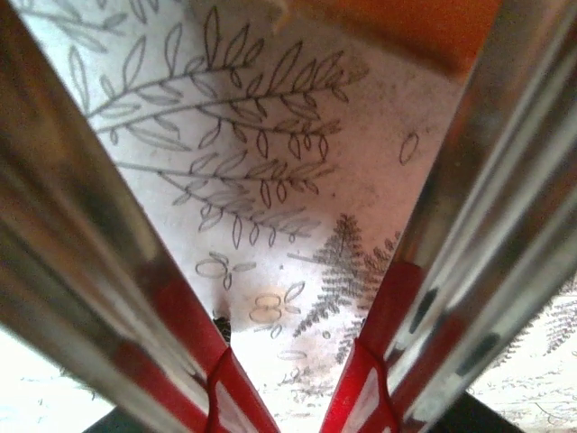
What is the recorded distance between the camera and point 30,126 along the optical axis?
4.3cm

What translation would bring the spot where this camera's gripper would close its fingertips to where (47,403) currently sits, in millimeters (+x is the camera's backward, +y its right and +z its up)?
(-21, -84, -30)

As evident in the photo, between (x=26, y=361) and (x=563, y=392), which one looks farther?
(x=563, y=392)

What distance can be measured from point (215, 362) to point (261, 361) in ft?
0.128

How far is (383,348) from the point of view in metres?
0.078

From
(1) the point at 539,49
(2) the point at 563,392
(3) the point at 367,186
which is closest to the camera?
(1) the point at 539,49

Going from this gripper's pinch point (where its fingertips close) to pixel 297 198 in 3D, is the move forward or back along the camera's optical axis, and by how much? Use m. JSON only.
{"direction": "back", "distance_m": 0.028}

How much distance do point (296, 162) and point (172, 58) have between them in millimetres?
26

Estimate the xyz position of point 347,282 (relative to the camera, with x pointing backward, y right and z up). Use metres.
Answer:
(-0.089, 0.015, -0.016)

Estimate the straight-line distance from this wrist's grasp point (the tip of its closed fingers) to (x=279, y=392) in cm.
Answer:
5.2

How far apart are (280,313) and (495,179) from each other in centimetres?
6.2

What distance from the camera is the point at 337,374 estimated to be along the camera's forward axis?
0.422 feet

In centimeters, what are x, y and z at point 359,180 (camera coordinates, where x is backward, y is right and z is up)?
(-6.7, 1.3, 0.7)

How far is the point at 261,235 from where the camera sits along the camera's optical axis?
0.074 meters

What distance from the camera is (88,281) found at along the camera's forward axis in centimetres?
5.0

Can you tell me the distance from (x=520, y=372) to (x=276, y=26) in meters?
0.173

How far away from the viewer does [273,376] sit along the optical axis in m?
0.123

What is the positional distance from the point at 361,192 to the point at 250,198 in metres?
0.022

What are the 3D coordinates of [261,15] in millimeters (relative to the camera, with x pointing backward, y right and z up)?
(-46, -4, 27)

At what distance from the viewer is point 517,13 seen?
0.047 meters

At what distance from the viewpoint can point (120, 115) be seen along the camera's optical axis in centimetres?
5.3

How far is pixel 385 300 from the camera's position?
0.086 meters

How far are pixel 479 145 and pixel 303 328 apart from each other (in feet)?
0.226

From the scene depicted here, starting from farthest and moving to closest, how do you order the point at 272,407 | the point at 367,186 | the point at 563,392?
1. the point at 563,392
2. the point at 272,407
3. the point at 367,186

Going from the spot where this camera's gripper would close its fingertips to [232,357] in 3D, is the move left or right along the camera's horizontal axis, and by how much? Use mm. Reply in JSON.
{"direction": "left", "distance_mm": 17}

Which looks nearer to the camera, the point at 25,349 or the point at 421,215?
the point at 421,215
